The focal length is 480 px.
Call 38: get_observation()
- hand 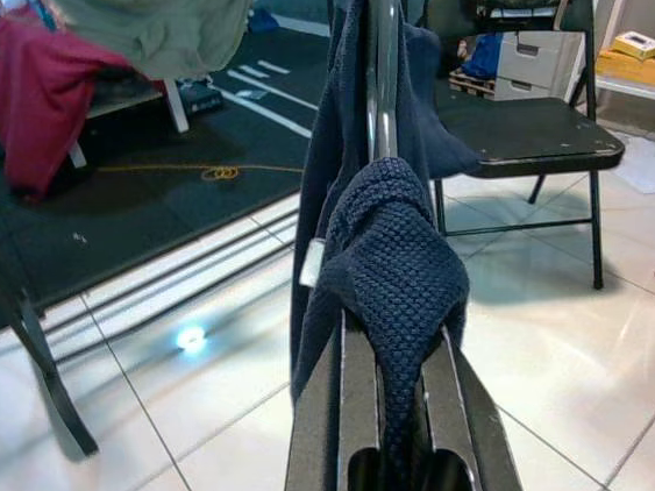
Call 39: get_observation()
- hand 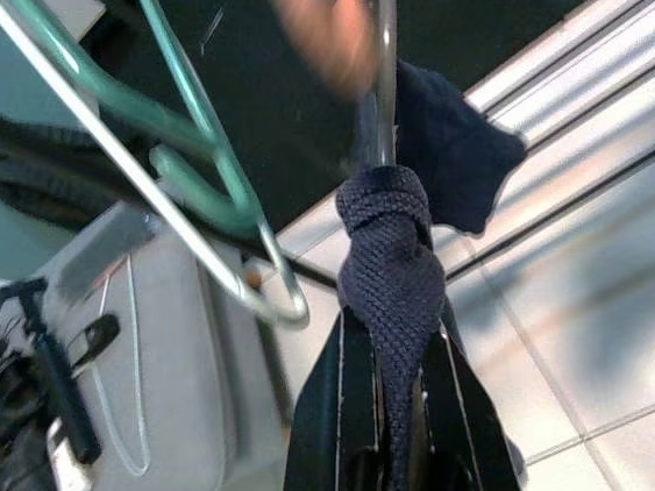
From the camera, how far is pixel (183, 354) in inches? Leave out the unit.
24.8
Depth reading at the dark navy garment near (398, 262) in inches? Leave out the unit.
3.4
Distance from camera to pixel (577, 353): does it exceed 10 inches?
yes
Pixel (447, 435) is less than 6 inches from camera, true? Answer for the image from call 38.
yes
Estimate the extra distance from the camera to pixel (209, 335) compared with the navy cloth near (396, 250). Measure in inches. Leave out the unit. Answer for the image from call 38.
40.9
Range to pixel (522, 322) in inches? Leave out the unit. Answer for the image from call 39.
28.3
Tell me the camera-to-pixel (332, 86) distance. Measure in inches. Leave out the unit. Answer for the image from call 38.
6.3
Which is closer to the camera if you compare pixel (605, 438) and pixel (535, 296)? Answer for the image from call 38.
pixel (605, 438)
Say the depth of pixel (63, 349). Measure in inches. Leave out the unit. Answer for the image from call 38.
44.1
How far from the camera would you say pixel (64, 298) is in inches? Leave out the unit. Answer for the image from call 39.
33.3
